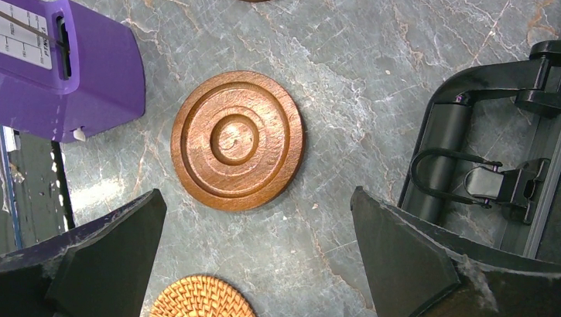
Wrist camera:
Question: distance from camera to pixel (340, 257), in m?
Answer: 0.24 meters

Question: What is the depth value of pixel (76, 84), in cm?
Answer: 23 centimeters

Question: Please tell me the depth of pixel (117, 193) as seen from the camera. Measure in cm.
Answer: 29 centimeters

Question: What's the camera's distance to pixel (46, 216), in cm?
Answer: 31 centimeters

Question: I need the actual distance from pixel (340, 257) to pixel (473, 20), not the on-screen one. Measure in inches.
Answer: 7 inches

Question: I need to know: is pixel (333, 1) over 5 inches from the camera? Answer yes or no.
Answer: Yes

